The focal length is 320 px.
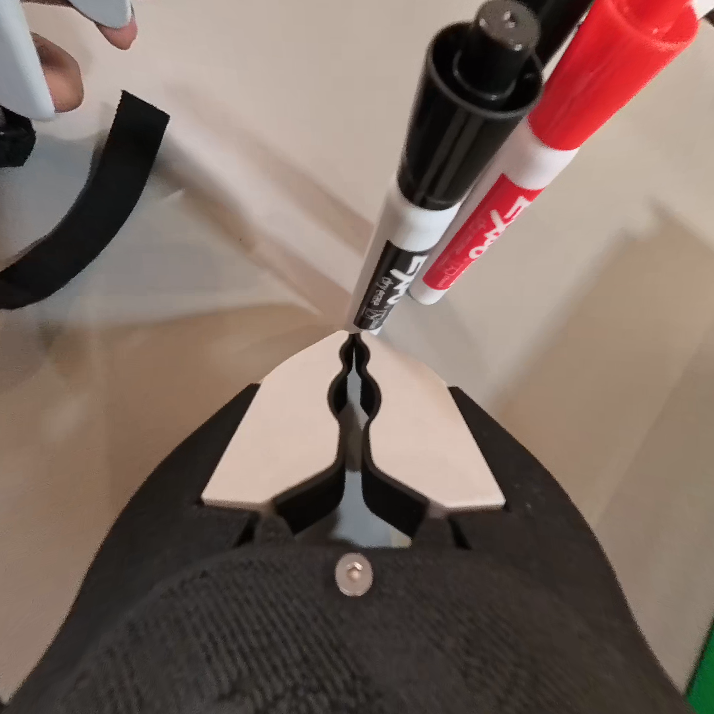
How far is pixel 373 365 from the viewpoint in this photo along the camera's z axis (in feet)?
0.349

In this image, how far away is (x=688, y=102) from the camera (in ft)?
0.761

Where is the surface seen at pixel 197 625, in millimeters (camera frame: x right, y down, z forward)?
(-22, 37, 45)

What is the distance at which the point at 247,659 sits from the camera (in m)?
0.042

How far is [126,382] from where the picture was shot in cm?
13.7

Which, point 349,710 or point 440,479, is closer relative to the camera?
point 349,710

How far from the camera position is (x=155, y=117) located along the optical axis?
146mm

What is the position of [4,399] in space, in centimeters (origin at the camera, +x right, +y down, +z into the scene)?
(-14.2, 1.7, 12.9)

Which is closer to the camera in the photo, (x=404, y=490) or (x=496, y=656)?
(x=496, y=656)

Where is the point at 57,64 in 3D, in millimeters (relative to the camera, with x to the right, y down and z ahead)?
(-121, -118, 127)

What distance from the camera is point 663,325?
0.184 m

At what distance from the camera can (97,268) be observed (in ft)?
0.479

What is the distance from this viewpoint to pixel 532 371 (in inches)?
6.55

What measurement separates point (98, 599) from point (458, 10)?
34.5cm

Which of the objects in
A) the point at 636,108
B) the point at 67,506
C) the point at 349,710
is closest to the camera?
the point at 349,710

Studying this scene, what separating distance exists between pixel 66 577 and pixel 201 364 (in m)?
0.090

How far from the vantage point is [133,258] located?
149mm

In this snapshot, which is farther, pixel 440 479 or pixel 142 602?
pixel 440 479

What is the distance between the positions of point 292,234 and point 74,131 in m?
0.120

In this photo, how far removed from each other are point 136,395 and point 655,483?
0.818 feet

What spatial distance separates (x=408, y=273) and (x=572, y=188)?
17.5 centimetres

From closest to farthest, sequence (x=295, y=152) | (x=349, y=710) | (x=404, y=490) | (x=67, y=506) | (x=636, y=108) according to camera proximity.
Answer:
1. (x=349, y=710)
2. (x=404, y=490)
3. (x=67, y=506)
4. (x=295, y=152)
5. (x=636, y=108)

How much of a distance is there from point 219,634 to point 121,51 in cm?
26.6
